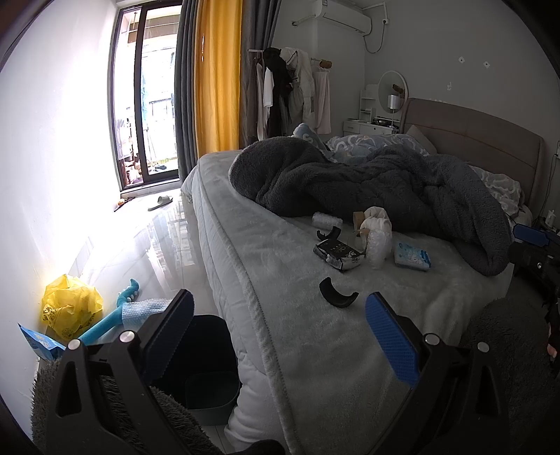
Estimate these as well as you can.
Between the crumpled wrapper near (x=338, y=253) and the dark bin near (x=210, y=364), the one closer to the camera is the crumpled wrapper.
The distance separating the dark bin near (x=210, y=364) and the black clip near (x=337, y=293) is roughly 45.7 cm.
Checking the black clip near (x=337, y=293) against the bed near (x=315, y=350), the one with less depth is the bed.
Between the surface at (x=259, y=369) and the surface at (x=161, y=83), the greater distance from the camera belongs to the surface at (x=161, y=83).
